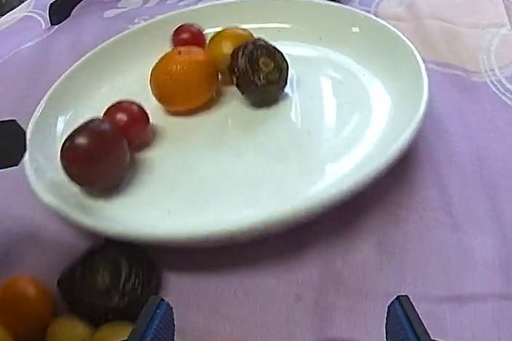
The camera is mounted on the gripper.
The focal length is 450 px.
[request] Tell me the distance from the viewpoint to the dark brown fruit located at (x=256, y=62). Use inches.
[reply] Approx. 10.8 inches
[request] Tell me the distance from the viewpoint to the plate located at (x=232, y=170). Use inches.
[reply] Approx. 9.8 inches
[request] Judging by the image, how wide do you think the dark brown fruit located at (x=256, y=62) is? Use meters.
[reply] Approx. 0.036 meters
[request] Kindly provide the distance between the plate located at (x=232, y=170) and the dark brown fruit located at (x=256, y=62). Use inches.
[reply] Approx. 3.0 inches
